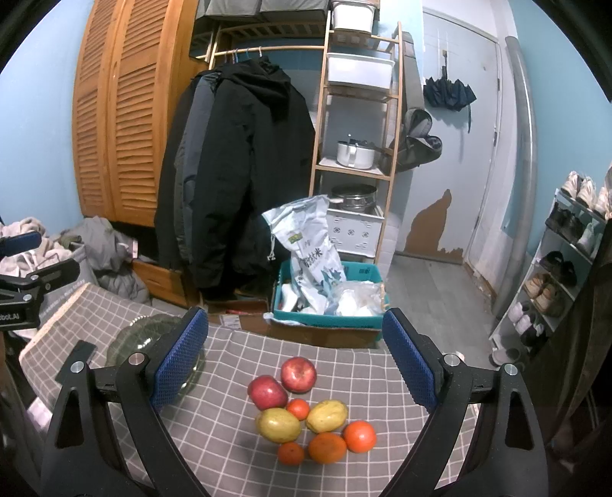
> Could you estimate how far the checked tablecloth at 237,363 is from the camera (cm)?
~44.6 cm.
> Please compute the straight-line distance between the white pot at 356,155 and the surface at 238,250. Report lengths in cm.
~54.1 cm.
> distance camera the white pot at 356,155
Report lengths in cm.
~78.8 cm.
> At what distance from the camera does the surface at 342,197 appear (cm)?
~92.6 cm.
